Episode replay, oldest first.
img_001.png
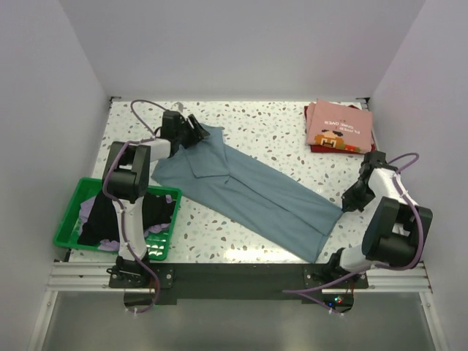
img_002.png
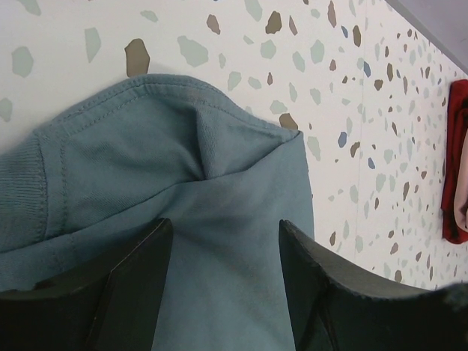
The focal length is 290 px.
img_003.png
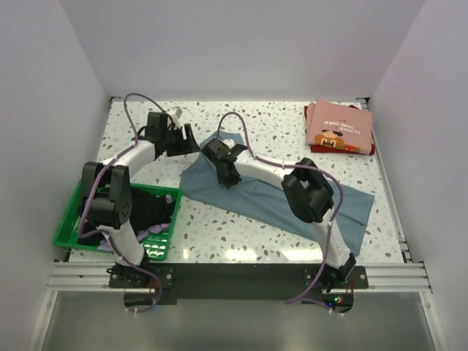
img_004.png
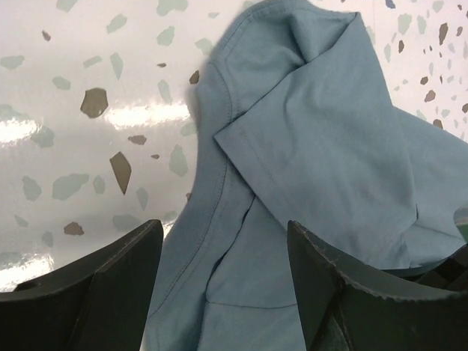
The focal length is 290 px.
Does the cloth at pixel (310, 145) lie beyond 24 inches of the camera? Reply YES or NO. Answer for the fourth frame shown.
NO
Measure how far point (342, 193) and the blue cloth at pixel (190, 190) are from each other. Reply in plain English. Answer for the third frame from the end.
Looks like 6.2 inches.
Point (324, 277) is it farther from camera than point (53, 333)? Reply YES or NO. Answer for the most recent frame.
YES
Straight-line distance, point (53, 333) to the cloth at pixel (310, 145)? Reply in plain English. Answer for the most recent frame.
About 8.9 inches apart.
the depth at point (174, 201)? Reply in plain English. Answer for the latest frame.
I'd say 8.1 inches.
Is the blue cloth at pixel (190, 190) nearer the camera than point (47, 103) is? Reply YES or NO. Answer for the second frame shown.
NO
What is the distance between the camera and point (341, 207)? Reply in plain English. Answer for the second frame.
The camera is 10.1 inches from point (341, 207).
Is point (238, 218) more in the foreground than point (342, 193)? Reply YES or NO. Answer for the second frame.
YES
